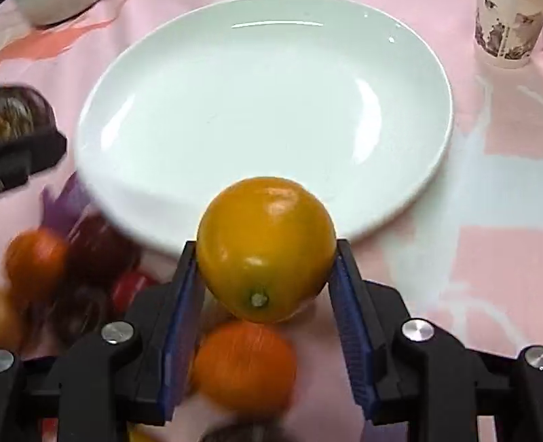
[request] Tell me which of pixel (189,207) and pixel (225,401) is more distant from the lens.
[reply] Pixel (189,207) is further away.
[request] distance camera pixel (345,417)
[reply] It's 18.3 cm away.
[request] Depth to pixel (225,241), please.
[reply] I'd say 10.0 cm.
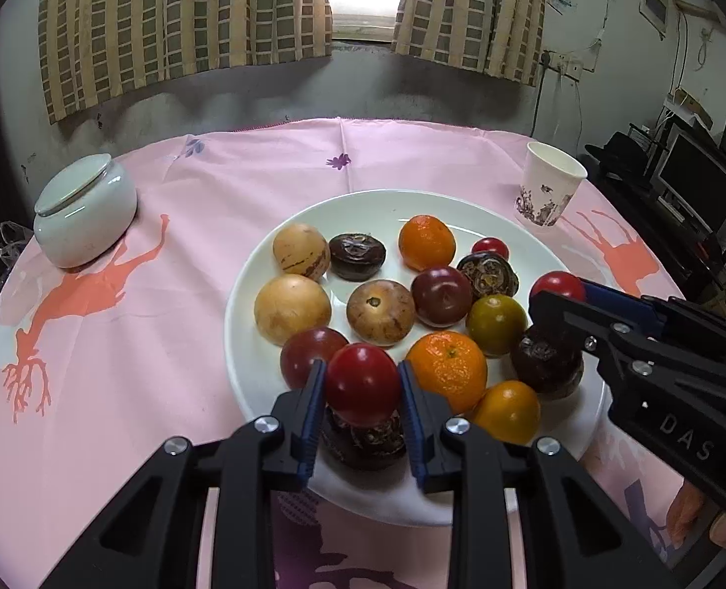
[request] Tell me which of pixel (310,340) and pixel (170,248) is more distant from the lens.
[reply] Pixel (170,248) is further away.
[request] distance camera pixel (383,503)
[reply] It's 10.8 cm away.
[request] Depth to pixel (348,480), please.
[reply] I'd say 12.2 cm.
